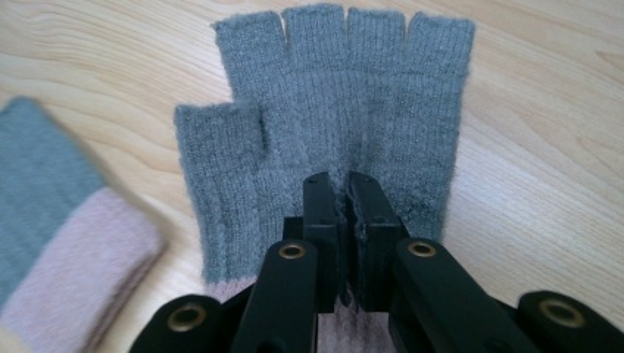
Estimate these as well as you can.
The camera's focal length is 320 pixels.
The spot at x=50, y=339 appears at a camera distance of 15.3 centimeters.
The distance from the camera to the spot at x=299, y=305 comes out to 5.5 centimeters.
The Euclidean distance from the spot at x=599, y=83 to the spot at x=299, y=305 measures 22.3 centimeters.
